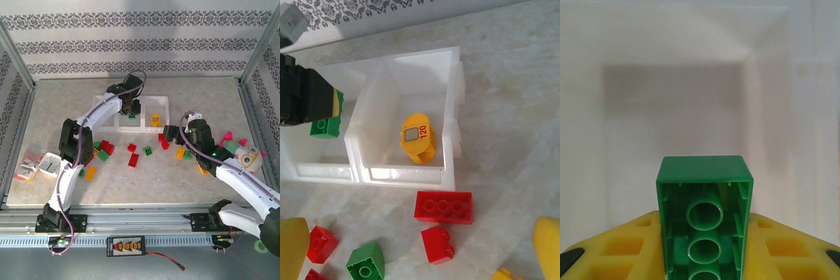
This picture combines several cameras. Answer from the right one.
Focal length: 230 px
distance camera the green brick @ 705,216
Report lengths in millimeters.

82 mm

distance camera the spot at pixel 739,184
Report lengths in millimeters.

78 mm

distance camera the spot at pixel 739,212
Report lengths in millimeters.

82 mm

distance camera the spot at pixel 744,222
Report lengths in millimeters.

75 mm

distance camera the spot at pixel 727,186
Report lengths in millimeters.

83 mm

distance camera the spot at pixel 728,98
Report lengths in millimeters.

170 mm

